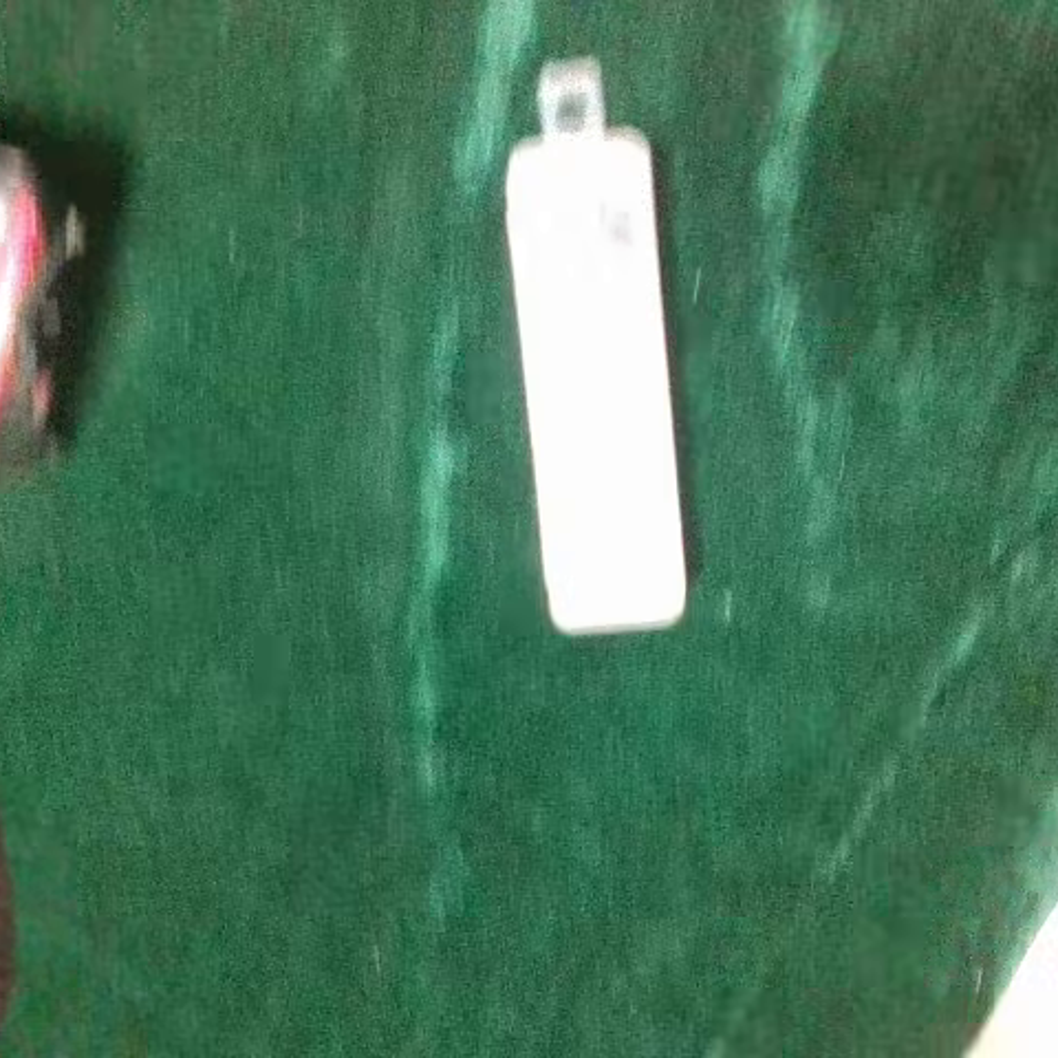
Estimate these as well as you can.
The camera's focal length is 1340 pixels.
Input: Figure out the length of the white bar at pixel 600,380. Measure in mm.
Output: I'd guess 150 millimeters.
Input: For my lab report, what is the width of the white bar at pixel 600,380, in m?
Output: 0.039 meters or so.
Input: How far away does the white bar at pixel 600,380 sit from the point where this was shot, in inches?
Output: 13.8 inches or so.
